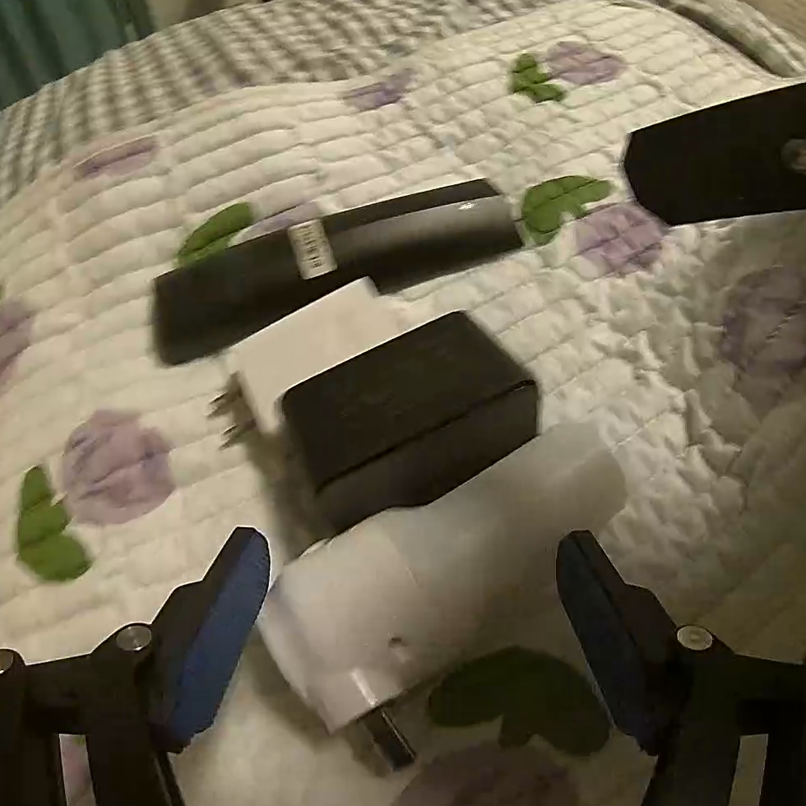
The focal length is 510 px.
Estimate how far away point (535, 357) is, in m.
0.169
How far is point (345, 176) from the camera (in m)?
0.214
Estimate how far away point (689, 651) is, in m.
0.068
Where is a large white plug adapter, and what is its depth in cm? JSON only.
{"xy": [428, 585], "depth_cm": 10.9}
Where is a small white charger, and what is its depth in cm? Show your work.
Position in the image: (305, 346)
Edge pixels: (243, 401), (378, 293)
Apparent span = √((378 - 243)² + (401 - 293)²) = 173 px
Actual span ≈ 5.7 cm
Distance = focal length × actual span / apparent span = 510 × 5.7 / 173 = 16.8 cm
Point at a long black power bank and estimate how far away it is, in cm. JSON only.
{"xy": [330, 264], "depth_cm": 17.8}
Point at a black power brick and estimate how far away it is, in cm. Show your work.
Position in the image: (412, 412)
Edge pixels: (303, 472), (524, 367)
Apparent span = √((524 - 303)² + (472 - 367)²) = 245 px
Actual span ≈ 6.3 cm
Distance = focal length × actual span / apparent span = 510 × 6.3 / 245 = 13.1 cm
